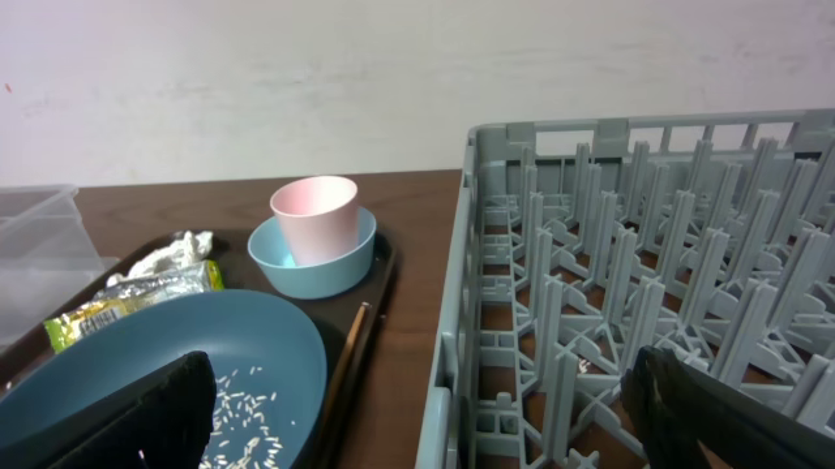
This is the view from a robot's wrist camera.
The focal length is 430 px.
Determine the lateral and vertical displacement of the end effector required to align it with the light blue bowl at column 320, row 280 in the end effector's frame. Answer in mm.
Move 81 mm to the left and 116 mm down.
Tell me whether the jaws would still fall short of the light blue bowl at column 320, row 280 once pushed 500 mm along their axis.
No
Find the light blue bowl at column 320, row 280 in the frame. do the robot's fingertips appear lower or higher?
The robot's fingertips are lower in the frame.
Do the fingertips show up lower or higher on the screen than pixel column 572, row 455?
In the image, the fingertips appear higher than pixel column 572, row 455.
